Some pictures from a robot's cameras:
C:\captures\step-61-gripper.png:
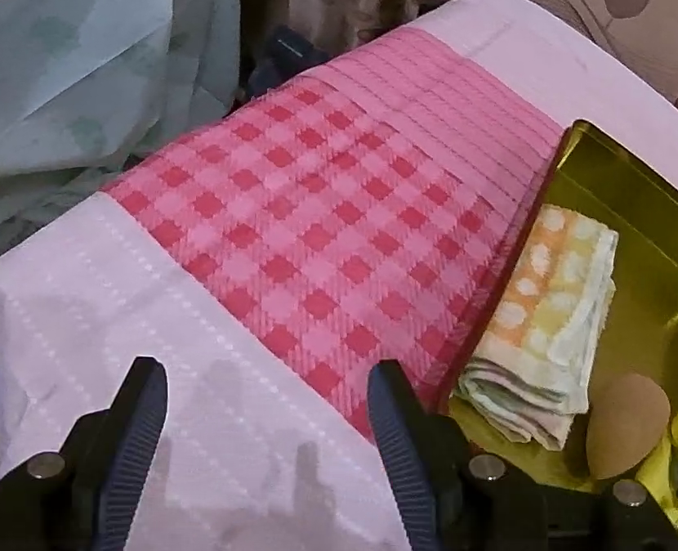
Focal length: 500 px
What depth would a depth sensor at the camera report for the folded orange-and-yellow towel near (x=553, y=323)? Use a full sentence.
From the viewpoint of this photo, the folded orange-and-yellow towel near (x=553, y=323) is 0.219 meters away.
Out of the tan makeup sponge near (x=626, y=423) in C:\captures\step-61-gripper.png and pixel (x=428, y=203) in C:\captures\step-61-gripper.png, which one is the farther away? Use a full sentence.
When the tan makeup sponge near (x=626, y=423) in C:\captures\step-61-gripper.png and pixel (x=428, y=203) in C:\captures\step-61-gripper.png are compared by camera distance, the farther is pixel (x=428, y=203) in C:\captures\step-61-gripper.png.
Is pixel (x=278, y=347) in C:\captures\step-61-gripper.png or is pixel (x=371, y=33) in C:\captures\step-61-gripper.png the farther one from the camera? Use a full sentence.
Comparing pixel (x=278, y=347) in C:\captures\step-61-gripper.png with pixel (x=371, y=33) in C:\captures\step-61-gripper.png, the object at greater depth is pixel (x=371, y=33) in C:\captures\step-61-gripper.png.
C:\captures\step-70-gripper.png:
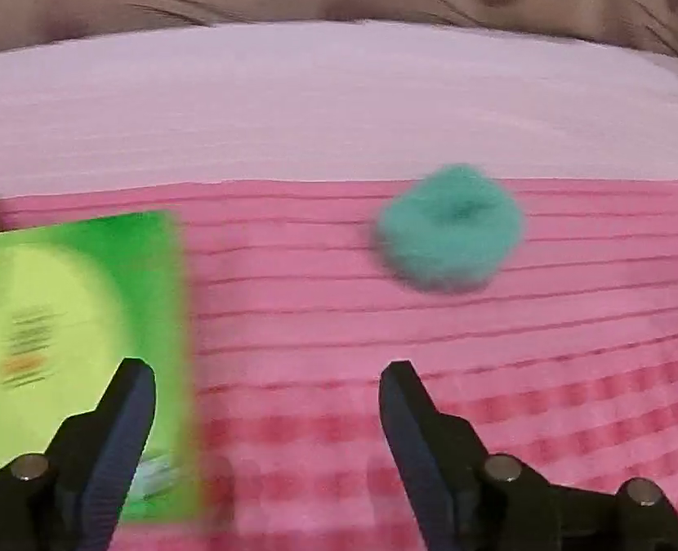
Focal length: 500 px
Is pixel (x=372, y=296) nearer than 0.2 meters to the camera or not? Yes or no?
No
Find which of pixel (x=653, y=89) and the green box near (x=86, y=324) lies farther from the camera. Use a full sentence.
Given pixel (x=653, y=89) and the green box near (x=86, y=324), the farther one from the lens is pixel (x=653, y=89).
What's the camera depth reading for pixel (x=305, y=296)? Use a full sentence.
The image puts pixel (x=305, y=296) at a depth of 0.257 meters.
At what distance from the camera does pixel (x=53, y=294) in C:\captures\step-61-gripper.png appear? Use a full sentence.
By my estimate, pixel (x=53, y=294) in C:\captures\step-61-gripper.png is 0.202 meters from the camera.
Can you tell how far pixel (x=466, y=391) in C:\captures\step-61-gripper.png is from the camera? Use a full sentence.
The range from the camera to pixel (x=466, y=391) in C:\captures\step-61-gripper.png is 0.214 meters.
